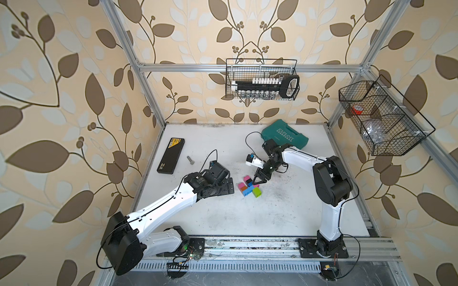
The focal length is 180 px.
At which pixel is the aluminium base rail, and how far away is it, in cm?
(216, 247), 76.9 cm
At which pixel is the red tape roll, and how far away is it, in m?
(357, 109), 0.816 m
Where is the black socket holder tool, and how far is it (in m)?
(287, 86), 0.853 m
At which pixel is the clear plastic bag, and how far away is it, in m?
(373, 128), 0.731 m
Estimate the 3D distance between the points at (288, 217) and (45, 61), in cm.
105.4
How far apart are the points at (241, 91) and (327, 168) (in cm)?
52.7
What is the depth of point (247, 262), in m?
0.72
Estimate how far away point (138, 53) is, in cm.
89.6
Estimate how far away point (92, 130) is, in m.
0.67
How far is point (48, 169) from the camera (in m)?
0.53
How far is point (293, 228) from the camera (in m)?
0.82
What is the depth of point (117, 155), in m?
0.79
